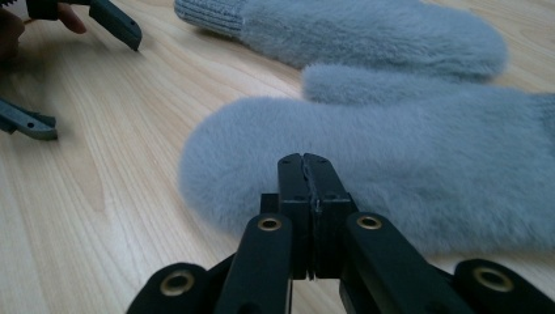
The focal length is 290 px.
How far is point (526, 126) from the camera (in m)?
0.140
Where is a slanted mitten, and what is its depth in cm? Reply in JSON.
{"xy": [409, 35], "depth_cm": 16.0}
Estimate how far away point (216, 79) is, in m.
0.206
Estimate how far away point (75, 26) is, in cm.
23.8
